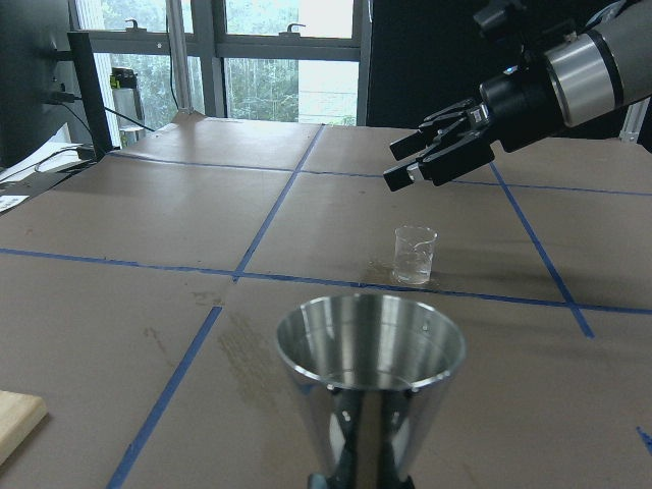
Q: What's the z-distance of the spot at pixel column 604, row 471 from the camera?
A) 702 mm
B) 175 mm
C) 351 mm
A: C
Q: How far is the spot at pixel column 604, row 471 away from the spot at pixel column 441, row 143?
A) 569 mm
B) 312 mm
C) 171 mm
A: B
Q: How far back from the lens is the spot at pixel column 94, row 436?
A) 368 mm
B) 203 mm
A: A
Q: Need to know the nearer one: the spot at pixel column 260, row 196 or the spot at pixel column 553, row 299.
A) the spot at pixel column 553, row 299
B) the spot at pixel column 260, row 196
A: A
